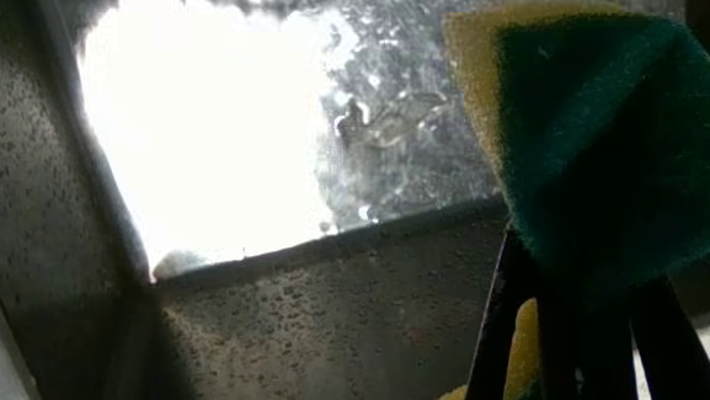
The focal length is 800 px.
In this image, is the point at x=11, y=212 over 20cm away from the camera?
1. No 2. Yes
2.
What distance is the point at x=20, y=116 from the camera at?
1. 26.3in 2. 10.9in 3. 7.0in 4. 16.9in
4.
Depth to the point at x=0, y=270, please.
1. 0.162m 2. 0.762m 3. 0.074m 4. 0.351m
4.
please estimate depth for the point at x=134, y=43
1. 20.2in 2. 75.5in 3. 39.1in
1.
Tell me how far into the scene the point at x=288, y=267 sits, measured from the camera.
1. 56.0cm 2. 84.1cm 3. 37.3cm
1.
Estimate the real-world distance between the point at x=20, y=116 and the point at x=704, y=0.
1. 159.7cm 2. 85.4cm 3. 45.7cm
3.
